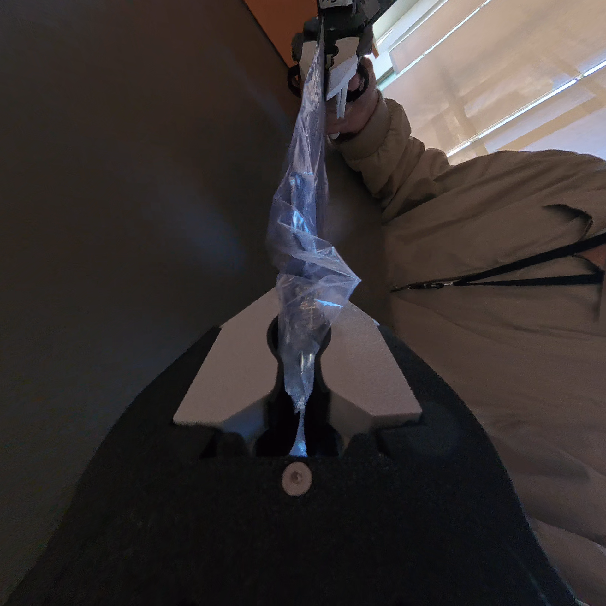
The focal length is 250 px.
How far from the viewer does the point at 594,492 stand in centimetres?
29.4

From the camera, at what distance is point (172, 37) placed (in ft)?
0.716

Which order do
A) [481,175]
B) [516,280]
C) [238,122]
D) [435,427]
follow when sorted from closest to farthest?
[435,427] < [238,122] < [516,280] < [481,175]

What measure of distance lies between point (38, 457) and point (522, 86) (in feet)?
12.379

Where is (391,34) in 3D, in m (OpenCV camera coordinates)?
(1.439, -4.375, 4.148)

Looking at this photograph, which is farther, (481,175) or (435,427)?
(481,175)

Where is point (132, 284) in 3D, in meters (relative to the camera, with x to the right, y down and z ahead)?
(-0.090, -0.010, 0.134)

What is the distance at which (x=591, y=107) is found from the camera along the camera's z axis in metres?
1.953

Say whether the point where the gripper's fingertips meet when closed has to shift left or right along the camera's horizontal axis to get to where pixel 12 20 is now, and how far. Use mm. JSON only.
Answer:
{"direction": "left", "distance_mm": 147}

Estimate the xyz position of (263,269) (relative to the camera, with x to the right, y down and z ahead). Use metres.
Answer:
(-0.034, -0.029, 0.216)

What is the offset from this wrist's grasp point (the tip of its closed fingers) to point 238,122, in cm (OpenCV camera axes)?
(-6.5, -16.6, 10.2)

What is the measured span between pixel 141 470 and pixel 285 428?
5.20 inches

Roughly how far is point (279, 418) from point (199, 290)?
0.100 meters

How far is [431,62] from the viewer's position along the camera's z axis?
3.378m

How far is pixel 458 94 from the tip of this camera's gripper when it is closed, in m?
4.014

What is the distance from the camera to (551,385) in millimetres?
345

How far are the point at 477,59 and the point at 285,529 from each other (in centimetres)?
440.6

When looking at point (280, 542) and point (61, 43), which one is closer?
point (280, 542)

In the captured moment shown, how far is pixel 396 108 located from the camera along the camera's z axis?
0.435m

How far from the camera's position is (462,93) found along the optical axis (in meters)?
2.847

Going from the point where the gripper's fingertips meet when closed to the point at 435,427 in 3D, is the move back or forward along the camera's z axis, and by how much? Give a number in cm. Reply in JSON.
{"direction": "back", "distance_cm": 8.9}

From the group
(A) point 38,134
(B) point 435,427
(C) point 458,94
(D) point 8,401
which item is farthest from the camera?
(C) point 458,94

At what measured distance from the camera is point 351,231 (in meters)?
0.407

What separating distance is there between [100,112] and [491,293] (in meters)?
0.518

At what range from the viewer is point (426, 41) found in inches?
142.49

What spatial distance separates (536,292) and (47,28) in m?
0.569
